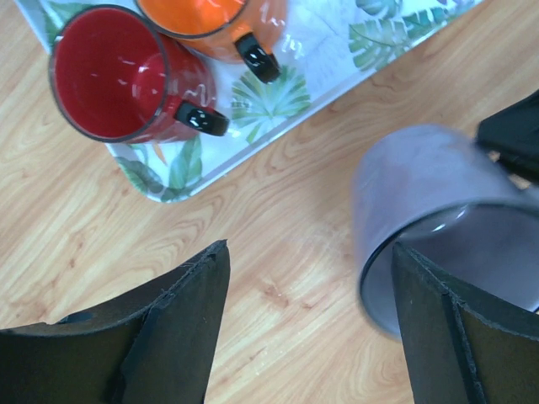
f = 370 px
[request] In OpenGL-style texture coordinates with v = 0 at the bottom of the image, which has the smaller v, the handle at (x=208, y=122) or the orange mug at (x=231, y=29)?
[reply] The handle
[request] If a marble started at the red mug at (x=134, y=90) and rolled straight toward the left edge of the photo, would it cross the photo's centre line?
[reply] No
